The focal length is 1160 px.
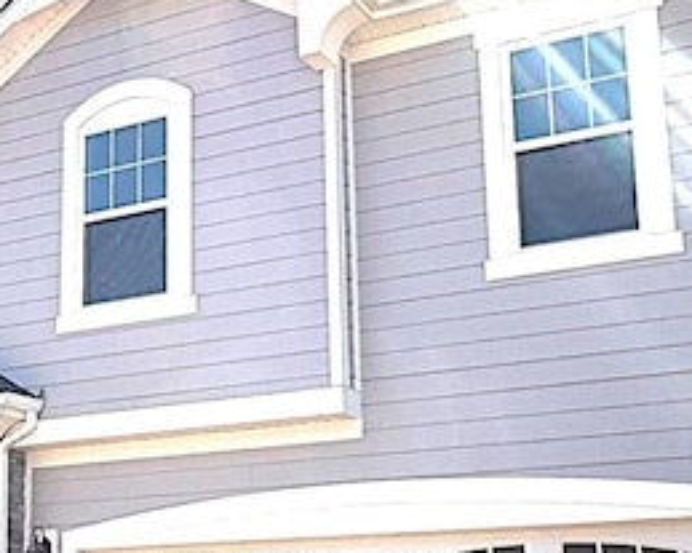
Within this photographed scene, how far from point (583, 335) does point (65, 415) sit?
4488mm

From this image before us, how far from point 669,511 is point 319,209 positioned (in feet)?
11.4

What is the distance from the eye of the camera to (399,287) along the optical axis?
9200 millimetres

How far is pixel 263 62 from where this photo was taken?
981cm

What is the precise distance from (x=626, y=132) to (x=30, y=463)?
5861 millimetres

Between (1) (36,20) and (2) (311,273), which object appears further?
(1) (36,20)

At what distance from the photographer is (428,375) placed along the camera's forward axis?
8.92m

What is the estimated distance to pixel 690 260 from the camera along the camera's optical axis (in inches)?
326

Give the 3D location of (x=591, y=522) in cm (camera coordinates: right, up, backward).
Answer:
(173, -174, -820)

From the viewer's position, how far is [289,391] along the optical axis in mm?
9009

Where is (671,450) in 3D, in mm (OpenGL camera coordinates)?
(2235, -1199, -8031)

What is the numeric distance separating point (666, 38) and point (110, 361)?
5.16 metres

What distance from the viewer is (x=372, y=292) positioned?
9.27 m

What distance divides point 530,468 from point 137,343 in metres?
3.51

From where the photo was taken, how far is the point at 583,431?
8312 mm

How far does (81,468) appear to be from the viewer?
33.3 ft

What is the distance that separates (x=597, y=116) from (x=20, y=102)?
5.45 metres

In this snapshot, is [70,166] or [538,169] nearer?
[538,169]

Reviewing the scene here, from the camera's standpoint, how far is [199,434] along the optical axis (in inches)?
375

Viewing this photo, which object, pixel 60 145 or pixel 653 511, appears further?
pixel 60 145

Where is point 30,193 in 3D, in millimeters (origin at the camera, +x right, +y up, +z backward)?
(-2939, 769, -10721)
